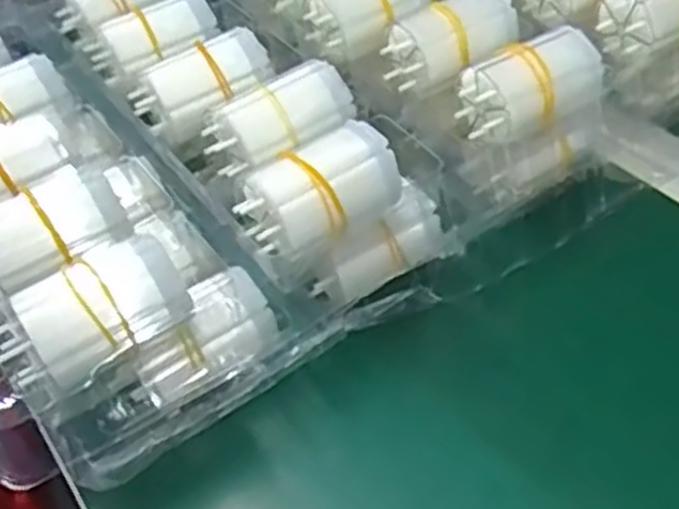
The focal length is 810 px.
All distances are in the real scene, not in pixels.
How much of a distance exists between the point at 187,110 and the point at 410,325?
0.448ft

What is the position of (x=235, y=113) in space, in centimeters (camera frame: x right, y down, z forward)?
(-4.3, -5.8, 34.0)

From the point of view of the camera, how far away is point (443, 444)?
30.5 centimetres

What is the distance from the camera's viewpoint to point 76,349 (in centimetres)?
27.3

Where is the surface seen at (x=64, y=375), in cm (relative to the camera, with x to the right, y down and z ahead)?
(-9.1, 4.0, 27.3)

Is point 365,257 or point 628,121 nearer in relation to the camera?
point 365,257

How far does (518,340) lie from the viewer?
338 mm

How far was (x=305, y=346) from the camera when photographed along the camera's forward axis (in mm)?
326

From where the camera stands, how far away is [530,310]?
0.349 meters

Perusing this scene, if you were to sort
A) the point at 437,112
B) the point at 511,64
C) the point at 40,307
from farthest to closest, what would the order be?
the point at 437,112 > the point at 511,64 > the point at 40,307

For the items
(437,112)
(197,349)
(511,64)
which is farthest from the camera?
(437,112)

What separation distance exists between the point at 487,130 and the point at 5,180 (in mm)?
202

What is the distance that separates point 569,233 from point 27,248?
0.232 metres

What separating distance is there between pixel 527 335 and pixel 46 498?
70.1 centimetres

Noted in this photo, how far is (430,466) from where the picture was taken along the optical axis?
29.8 cm

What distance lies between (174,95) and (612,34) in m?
0.206

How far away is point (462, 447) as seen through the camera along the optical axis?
30.3cm

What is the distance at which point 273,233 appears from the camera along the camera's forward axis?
0.310 metres

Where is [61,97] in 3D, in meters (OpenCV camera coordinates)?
(-0.126, -0.071, 0.377)

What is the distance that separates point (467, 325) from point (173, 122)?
15.8 cm

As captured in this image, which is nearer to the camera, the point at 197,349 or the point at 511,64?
the point at 197,349

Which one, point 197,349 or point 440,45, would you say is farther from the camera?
point 440,45

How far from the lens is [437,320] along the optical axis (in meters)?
0.346
